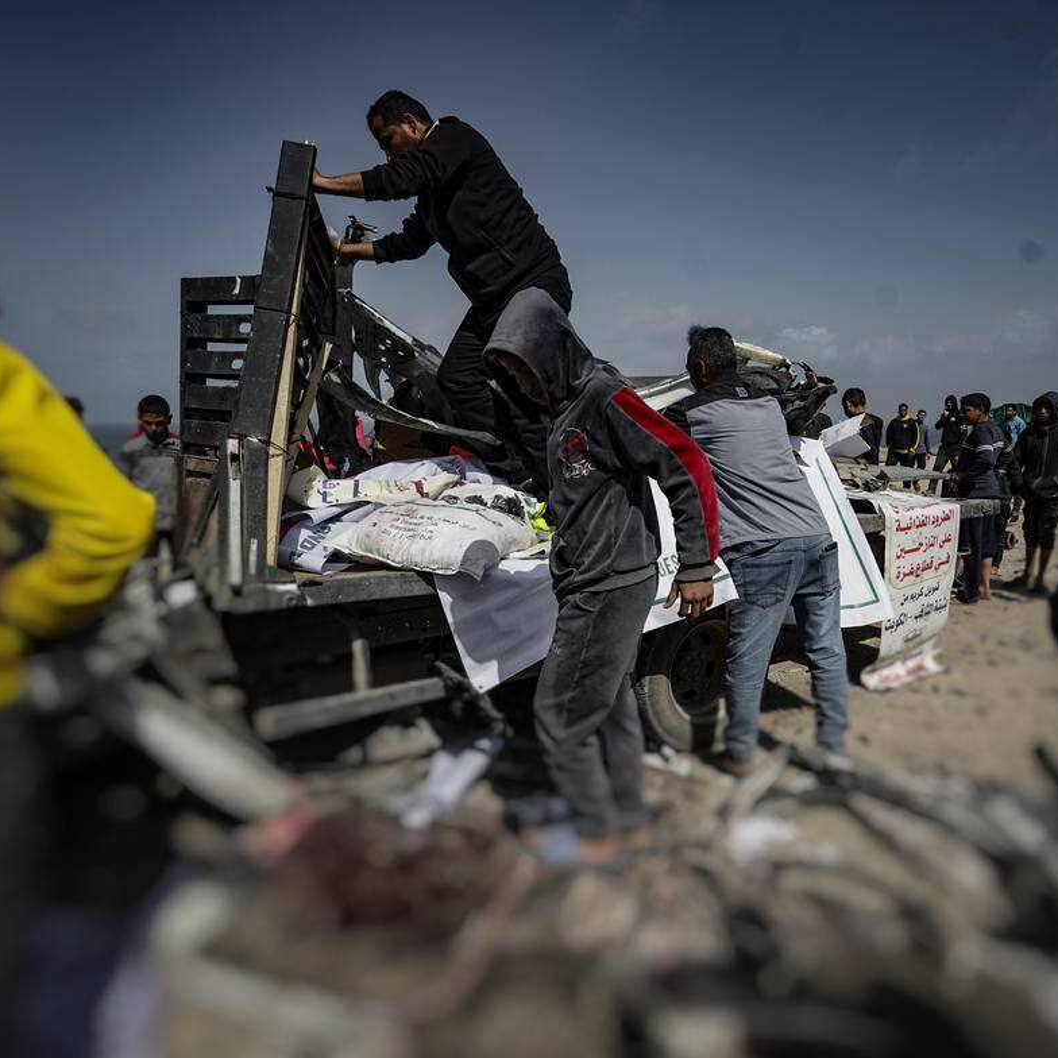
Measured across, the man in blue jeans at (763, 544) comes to 0.41 meters.
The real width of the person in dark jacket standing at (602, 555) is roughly 0.50 meters.
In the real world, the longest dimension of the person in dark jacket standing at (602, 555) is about 1.70 meters.
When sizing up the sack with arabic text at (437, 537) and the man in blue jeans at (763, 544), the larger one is the man in blue jeans.
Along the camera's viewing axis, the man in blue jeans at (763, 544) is 3.02 meters out.
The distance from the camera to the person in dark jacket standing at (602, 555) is 2.40 meters.
